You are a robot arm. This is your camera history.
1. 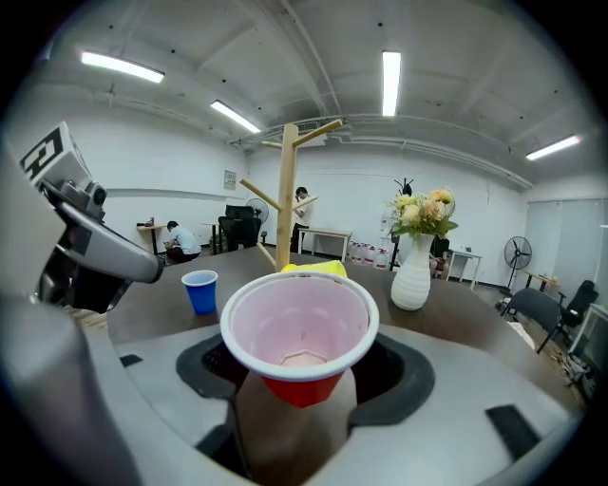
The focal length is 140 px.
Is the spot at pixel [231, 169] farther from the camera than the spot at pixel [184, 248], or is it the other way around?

the spot at pixel [231, 169]

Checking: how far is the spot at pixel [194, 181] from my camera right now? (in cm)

roughly 271 cm

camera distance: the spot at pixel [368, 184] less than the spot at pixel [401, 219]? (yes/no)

no

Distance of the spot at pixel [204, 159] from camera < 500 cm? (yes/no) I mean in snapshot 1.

yes

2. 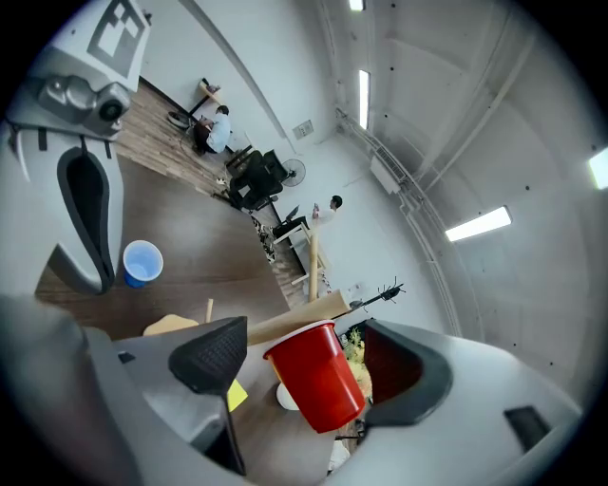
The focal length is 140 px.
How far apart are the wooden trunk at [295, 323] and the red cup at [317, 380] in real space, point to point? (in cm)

roughly 5 cm

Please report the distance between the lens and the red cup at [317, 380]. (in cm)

roughly 10 cm

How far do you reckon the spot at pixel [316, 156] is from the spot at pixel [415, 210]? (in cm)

roughly 296 cm

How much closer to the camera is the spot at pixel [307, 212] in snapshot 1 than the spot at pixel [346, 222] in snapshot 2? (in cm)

59 cm

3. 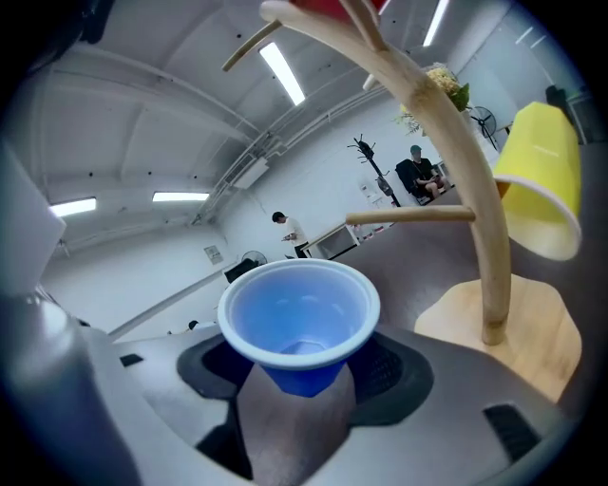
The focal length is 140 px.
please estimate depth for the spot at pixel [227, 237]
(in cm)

roughly 415 cm

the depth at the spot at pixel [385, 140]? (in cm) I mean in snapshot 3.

roughly 240 cm

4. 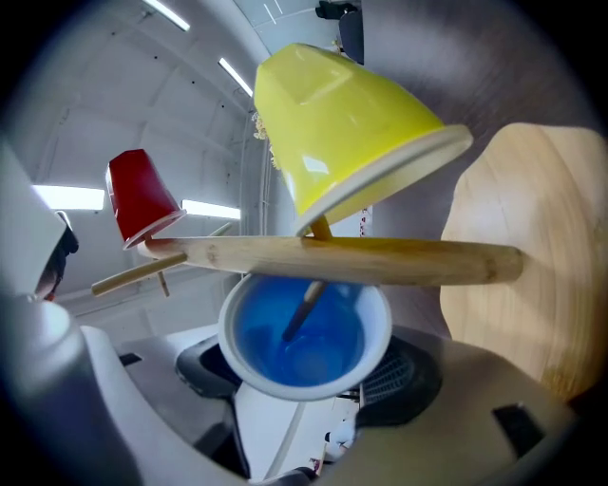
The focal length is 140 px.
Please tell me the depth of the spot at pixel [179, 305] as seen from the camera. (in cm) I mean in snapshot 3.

roughly 234 cm

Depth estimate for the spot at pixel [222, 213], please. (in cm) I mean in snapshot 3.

roughly 400 cm

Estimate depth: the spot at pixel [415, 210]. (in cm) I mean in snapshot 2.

roughly 243 cm

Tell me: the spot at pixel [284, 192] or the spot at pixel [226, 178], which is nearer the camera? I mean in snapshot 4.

the spot at pixel [226, 178]

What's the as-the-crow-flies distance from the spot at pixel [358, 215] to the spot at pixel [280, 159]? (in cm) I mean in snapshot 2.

roughly 279 cm

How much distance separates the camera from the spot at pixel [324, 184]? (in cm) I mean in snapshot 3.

roughly 307 cm

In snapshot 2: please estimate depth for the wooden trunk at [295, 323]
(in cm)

roughly 12 cm

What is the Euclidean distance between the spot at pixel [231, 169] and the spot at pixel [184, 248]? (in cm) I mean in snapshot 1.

roughly 277 cm

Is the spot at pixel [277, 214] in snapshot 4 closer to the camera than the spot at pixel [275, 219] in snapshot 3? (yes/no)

no

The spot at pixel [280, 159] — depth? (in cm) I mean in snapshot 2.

roughly 384 cm

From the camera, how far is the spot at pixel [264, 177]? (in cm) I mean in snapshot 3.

roughly 340 cm

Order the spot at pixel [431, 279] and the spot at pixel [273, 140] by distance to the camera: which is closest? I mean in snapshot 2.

the spot at pixel [431, 279]

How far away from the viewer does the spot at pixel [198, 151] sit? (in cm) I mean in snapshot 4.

roughly 214 cm

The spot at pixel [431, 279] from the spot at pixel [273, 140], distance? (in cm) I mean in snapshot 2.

roughly 517 cm

